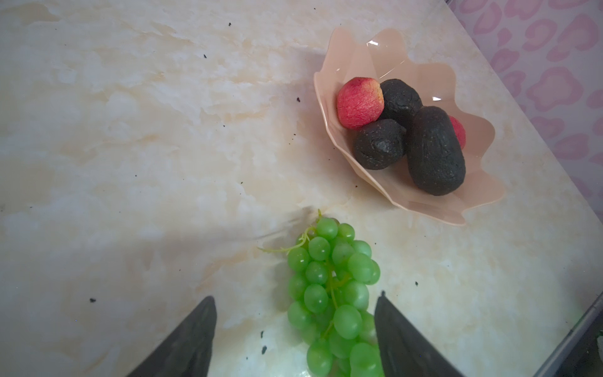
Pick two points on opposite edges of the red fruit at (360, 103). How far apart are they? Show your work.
Actual size ≈ 5.2 cm
Edges: (336, 103), (383, 103)
Size in the image = 383 - 336 = 47 px
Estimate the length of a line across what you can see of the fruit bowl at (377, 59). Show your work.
Actual size ≈ 24.1 cm
Edges: (337, 28), (466, 209)
Size in the image = √((466 - 337)² + (209 - 28)²) = 222 px
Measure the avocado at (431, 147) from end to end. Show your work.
Actual size ≈ 8.8 cm
Edges: (420, 109), (445, 194)
Size in the image = √((445 - 420)² + (194 - 109)²) = 89 px
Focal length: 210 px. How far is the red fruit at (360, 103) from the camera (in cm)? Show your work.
Distance from the camera = focal length · actual size / size in the image = 210 · 5.2 / 47 = 23.2 cm
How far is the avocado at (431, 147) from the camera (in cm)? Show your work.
Distance from the camera = focal length · actual size / size in the image = 210 · 8.8 / 89 = 20.8 cm
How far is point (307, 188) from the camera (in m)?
0.235
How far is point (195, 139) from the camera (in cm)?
21.5
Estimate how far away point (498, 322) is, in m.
0.252
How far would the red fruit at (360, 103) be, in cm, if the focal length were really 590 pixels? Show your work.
Distance from the camera = focal length · actual size / size in the image = 590 · 5.2 / 47 = 65.3 cm
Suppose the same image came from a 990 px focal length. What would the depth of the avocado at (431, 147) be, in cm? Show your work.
Distance from the camera = focal length · actual size / size in the image = 990 · 8.8 / 89 = 97.9 cm
